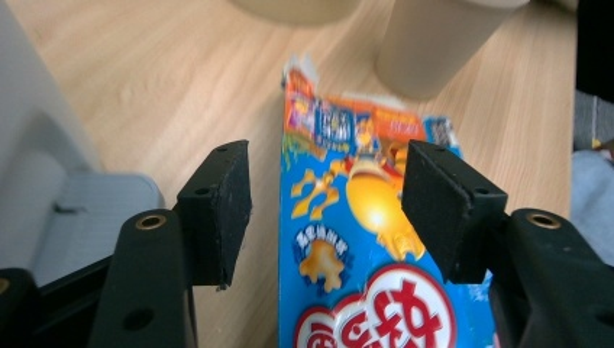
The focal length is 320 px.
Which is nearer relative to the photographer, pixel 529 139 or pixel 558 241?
pixel 558 241

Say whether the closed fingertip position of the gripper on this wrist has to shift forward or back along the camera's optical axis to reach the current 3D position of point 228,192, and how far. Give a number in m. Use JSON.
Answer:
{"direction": "back", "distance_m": 0.026}

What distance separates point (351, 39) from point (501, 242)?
22.5 centimetres

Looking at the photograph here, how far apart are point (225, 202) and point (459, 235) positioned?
0.199 feet

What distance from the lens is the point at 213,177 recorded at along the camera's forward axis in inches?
3.28

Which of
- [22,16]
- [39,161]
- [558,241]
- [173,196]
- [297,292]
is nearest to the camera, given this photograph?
[558,241]

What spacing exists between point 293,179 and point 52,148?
0.302 feet

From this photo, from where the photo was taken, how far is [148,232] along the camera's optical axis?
0.224ft

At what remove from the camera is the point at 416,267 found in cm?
14.4

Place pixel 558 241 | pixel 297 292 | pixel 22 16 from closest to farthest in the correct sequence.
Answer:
1. pixel 558 241
2. pixel 297 292
3. pixel 22 16

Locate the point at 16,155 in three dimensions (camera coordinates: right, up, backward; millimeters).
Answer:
(-83, 5, -89)

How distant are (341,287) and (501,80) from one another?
9.26 inches

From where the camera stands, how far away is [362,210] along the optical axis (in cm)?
15.2

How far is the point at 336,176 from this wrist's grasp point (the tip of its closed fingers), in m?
0.046

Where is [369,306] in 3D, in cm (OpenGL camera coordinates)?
(2.7, -5.6, -13.3)

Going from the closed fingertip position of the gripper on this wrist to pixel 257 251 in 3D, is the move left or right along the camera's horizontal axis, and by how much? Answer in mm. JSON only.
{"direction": "left", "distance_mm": 35}

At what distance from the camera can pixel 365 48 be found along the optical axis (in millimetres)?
255

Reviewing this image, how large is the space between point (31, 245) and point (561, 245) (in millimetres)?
151

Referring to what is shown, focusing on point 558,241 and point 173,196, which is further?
point 173,196

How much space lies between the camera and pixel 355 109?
7.20 inches

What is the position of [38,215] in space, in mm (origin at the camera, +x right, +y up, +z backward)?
(-93, -14, -108)

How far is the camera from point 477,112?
237 mm

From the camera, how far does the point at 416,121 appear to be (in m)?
0.193

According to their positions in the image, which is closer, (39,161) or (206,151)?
(39,161)

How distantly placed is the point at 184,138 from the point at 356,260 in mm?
119

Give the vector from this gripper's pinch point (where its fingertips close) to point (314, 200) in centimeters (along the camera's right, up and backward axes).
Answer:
(-0.6, -1.0, -3.6)

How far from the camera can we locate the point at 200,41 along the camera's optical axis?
0.228m
